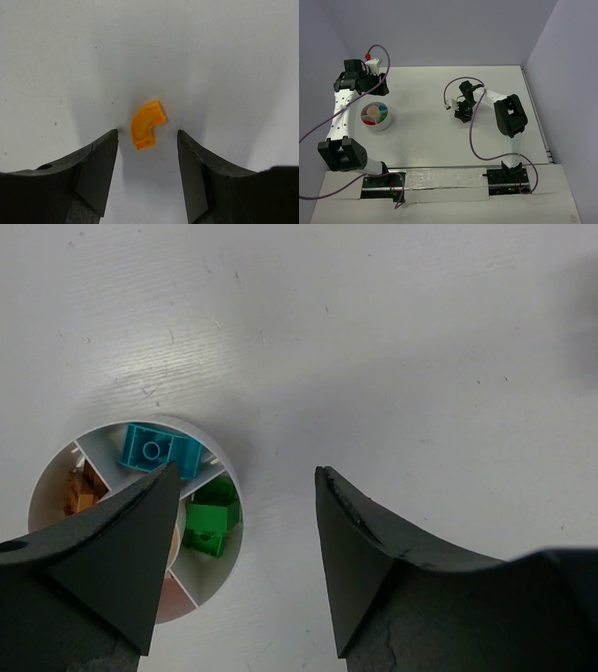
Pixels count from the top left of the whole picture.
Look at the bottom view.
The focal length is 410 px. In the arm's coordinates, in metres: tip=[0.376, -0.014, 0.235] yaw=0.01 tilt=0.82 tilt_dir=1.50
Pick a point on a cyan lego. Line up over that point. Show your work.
Cyan lego: pixel (155, 449)
Going straight down, the gripper lands at: (236, 427)
Gap right in the image ~ -0.062 m
Gap up in the image ~ -0.012 m
Image right, in the arm's axes = (cos(yaw), sin(yaw)) = (cos(0.01), sin(0.01)) = (1.000, 0.010)
Image up, in the arm's axes = (-sin(yaw), cos(yaw)) = (-0.010, 1.000)
Move = gap right * image right + gap up * image up = -0.062 * (1.000, 0.010) + (-0.012) * (-0.010, 1.000) = (-0.062, -0.013) m
New position = tip + move = (0.376, -0.014) + (-0.062, -0.013) = (0.314, -0.027) m
Length of the move = sqrt((-0.062)**2 + (-0.013)**2) = 0.063 m
Lined up before moving (within 0.02 m)? 0.063 >= 0.02, so no
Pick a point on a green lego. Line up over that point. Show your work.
Green lego: pixel (211, 521)
Going straight down, the gripper lands at: (236, 427)
Gap right in the image ~ -0.020 m
Gap up in the image ~ -0.062 m
Image right, in the arm's axes = (cos(yaw), sin(yaw)) = (cos(0.01), sin(0.01)) = (1.000, 0.010)
Image up, in the arm's axes = (-sin(yaw), cos(yaw)) = (-0.010, 1.000)
Move = gap right * image right + gap up * image up = -0.020 * (1.000, 0.010) + (-0.062) * (-0.010, 1.000) = (-0.019, -0.062) m
New position = tip + move = (0.376, -0.014) + (-0.019, -0.062) = (0.357, -0.076) m
Length of the move = sqrt((-0.019)**2 + (-0.062)**2) = 0.065 m
Lined up before moving (within 0.02 m)? 0.065 >= 0.02, so no
